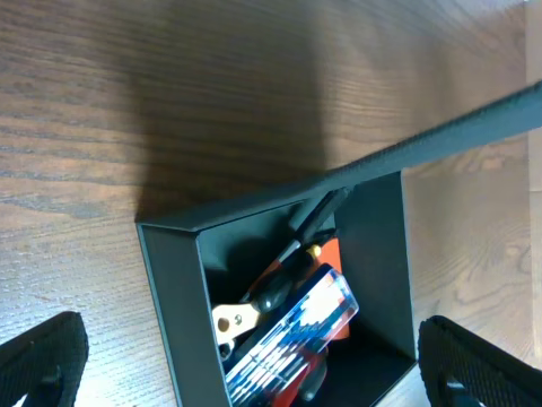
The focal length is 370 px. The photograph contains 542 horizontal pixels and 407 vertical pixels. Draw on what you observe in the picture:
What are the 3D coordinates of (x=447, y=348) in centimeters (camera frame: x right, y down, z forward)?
(4.0, 3.3, 8.4)

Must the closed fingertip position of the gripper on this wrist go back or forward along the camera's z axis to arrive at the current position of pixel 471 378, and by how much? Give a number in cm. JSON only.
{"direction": "back", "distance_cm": 2.0}

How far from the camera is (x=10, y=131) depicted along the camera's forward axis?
196mm

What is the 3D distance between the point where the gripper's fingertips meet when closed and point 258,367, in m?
0.186

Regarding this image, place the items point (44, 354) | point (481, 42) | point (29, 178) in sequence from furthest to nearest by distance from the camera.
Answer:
point (481, 42)
point (29, 178)
point (44, 354)

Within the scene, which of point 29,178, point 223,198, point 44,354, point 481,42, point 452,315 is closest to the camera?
point 44,354

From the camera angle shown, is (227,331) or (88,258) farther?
(227,331)

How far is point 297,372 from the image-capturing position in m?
0.286

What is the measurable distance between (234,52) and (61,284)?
0.703 feet

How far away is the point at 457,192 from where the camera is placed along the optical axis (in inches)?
22.97

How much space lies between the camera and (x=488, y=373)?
7.0cm

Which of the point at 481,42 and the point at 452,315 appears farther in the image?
the point at 481,42

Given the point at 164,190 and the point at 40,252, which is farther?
the point at 164,190

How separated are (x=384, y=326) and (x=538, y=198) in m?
0.704

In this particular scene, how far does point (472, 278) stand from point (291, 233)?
0.442 meters

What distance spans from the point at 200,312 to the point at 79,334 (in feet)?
0.386

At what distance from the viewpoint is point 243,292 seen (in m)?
0.301

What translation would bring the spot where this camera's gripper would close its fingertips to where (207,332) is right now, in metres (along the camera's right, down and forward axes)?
(-0.031, 0.039, 0.109)

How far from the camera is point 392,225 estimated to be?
0.312 m

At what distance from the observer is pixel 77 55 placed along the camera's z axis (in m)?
0.219

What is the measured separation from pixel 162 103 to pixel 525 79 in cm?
87.0

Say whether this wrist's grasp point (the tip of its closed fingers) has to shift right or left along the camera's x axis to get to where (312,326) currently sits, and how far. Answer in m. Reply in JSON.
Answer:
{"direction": "right", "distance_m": 0.038}

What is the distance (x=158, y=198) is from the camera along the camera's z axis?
0.255 metres

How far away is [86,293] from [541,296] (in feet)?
3.204

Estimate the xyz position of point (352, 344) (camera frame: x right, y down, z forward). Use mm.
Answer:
(80, 139, 365)

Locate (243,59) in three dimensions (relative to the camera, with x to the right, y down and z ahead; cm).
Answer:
(-2.3, -12.0, 30.5)

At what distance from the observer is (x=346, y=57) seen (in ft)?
1.298
